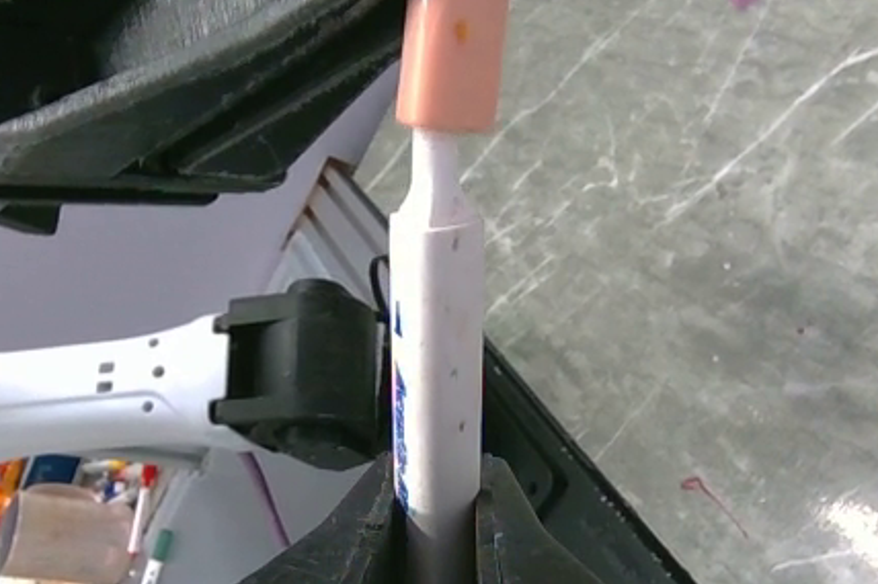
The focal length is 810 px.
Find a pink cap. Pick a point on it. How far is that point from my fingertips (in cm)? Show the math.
Where the fingertips would meet: pixel (439, 478), depth ≈ 14.9 cm
Pink cap: pixel (460, 15), depth ≈ 9.2 cm
Ahead = object depth - fingertip depth = 9.2 - 14.9 = -5.7 cm
Right of the fingertips ≈ 0.4 cm
Down from the fingertips ≈ -6.0 cm
Total distance = sqrt(ahead^2 + right^2 + down^2) = sqrt((-5.7)^2 + 0.4^2 + (-6.0)^2) = 8.3 cm
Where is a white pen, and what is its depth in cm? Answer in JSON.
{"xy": [429, 365], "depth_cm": 10.6}
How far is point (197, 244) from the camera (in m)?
0.682
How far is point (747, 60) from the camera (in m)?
0.392
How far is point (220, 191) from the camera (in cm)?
16.0
